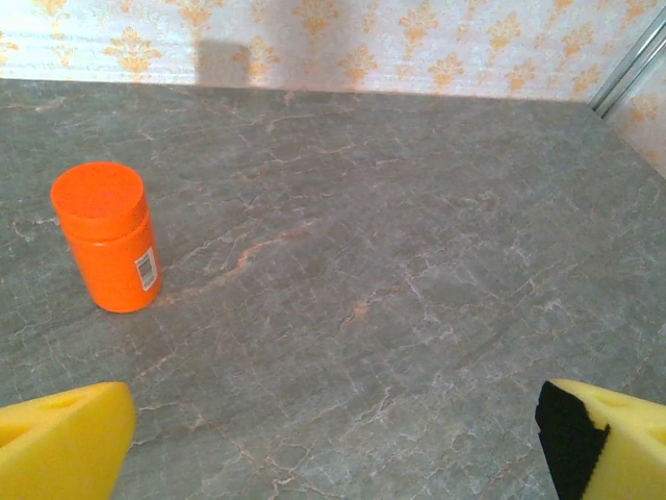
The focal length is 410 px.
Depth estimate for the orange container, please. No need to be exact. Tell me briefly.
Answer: It's about 24 centimeters away.
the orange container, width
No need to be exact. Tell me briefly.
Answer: It's about 5 centimeters across.
